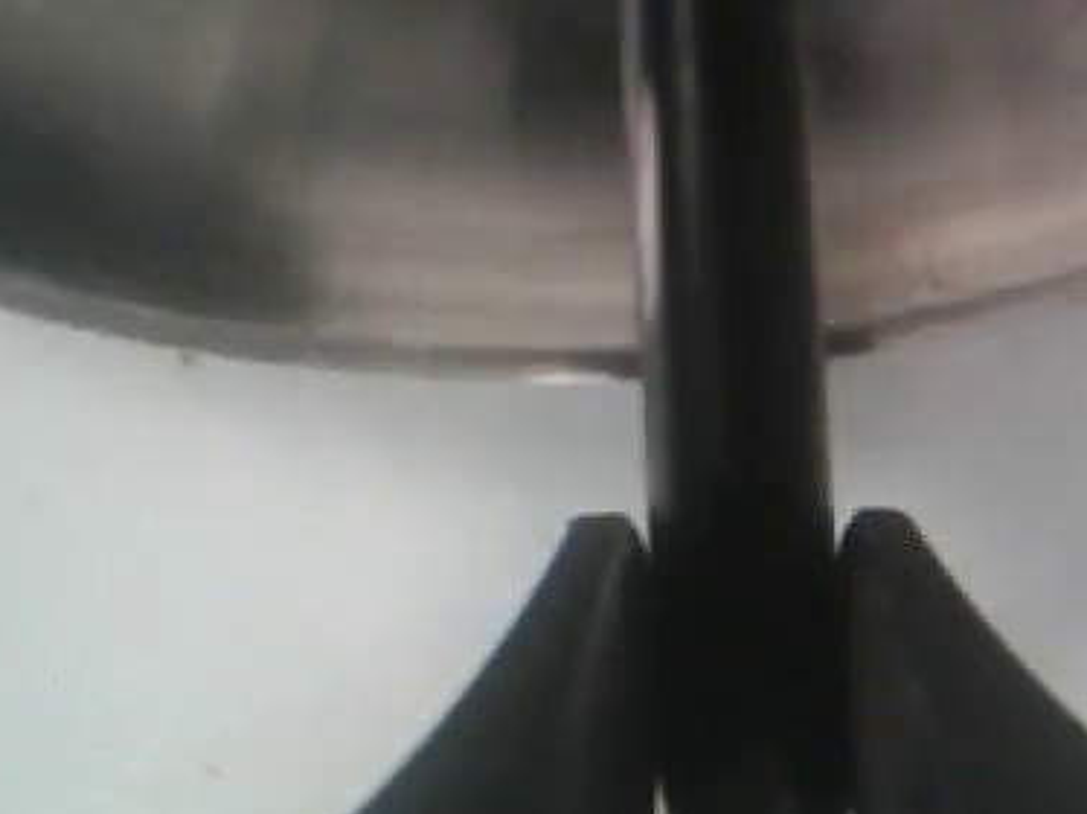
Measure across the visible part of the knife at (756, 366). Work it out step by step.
Real size ≈ 1.4 cm
Edges: (644, 372), (824, 363)
Size in pixels = √((824 − 644)² + (372 − 363)²) = 180 px
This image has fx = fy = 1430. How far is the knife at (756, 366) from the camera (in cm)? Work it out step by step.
Depth = focal length × real size / size in pixels = 1430 × 1.4 / 180 = 11.1 cm
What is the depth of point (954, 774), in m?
0.08
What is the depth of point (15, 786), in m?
0.16
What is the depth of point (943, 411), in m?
0.14
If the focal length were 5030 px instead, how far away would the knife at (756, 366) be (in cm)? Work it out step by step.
Depth = focal length × real size / size in pixels = 5030 × 1.4 / 180 = 39.1 cm
